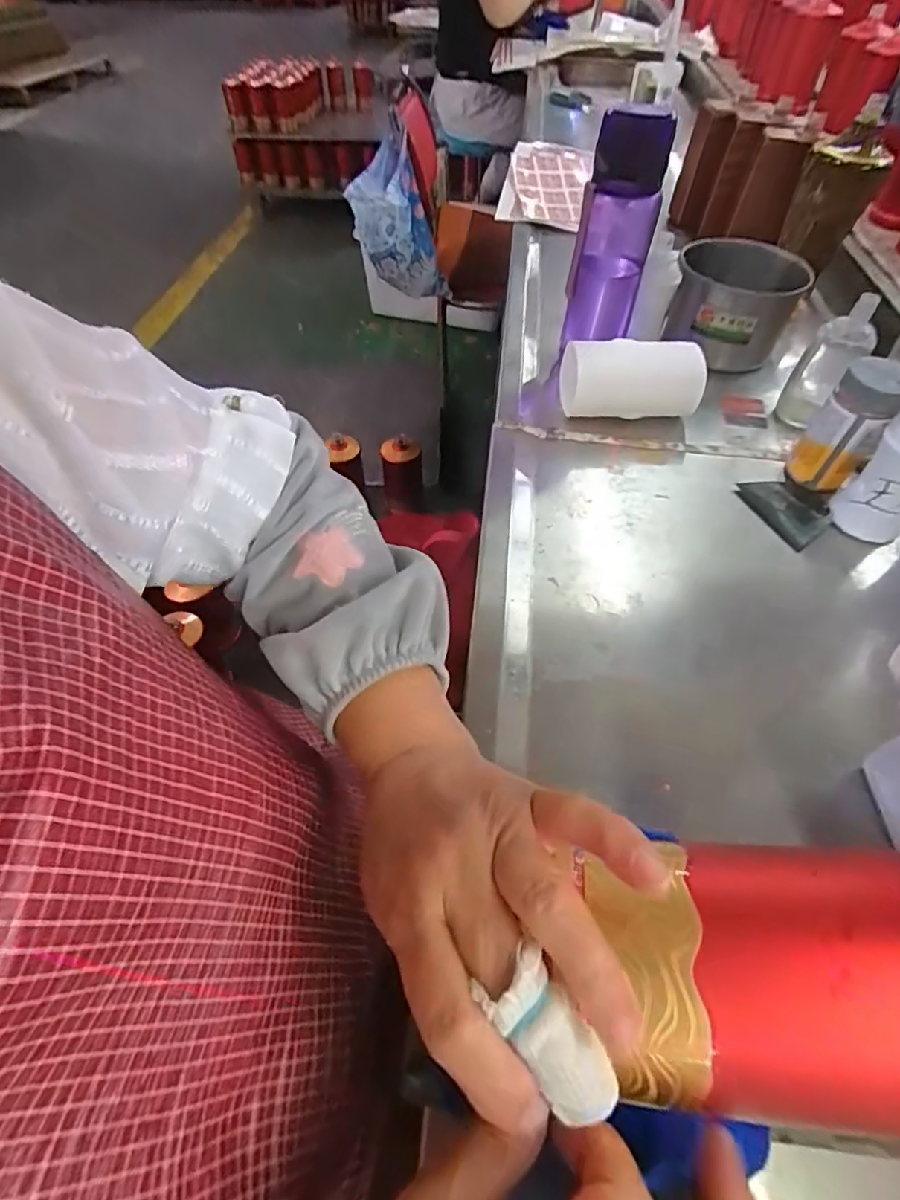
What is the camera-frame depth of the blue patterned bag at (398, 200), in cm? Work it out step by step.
Edge pixels: (388, 132), (433, 297)
True span parallel to the image plane: about 36.5 cm
Span in the image = sqrt((433 - 388)^2 + (297 - 132)^2) = 171 px
Focal length: about 560 px
Depth = focal length * true span / span in the image = 560 * 36.5 / 171 = 119.5 cm
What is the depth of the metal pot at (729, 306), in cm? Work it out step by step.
Edge pixels: (753, 240), (721, 373)
True span parallel to the image plane: about 15.8 cm
Span in the image = sqrt((753 - 721)^2 + (373 - 240)^2) = 137 px
Depth = focal length * true span / span in the image = 560 * 15.8 / 137 = 64.6 cm
